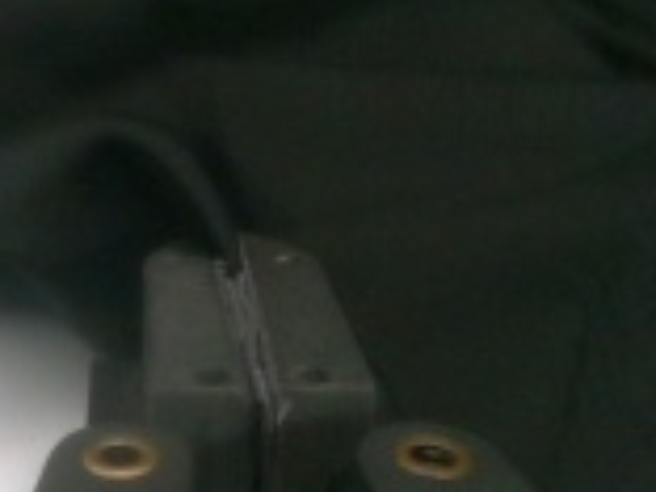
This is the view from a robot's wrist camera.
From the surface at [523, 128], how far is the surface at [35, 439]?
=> 0.117 m
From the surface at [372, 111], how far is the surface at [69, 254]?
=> 0.077 m
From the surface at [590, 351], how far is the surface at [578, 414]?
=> 0.014 m
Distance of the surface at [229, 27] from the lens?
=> 0.166 m
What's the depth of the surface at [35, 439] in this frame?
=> 0.125 m
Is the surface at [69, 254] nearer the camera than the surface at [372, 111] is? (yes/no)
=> yes
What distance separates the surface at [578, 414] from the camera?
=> 0.177 m
